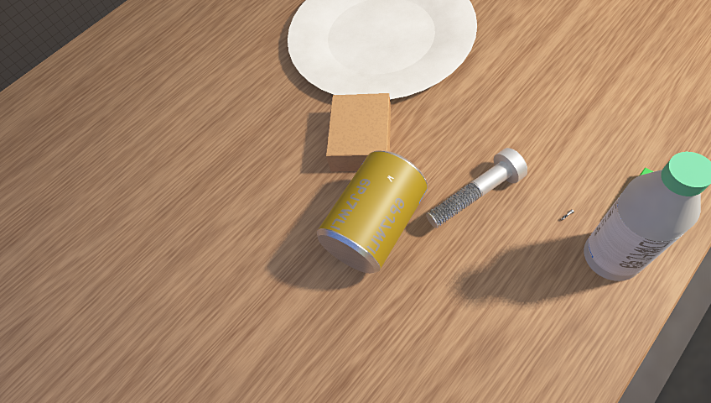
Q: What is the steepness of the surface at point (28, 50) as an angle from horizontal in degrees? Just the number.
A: 90
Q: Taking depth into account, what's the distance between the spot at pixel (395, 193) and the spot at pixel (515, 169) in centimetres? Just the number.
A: 14
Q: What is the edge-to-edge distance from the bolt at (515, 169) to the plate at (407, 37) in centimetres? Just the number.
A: 13
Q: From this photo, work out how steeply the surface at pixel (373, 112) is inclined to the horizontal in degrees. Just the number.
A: 0
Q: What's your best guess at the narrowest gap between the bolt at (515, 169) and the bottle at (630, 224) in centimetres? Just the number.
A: 9
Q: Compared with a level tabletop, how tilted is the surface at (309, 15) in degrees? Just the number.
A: 10
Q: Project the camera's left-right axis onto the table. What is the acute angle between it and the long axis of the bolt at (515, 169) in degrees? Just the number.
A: 34
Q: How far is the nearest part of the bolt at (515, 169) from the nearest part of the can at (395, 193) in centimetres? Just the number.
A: 1
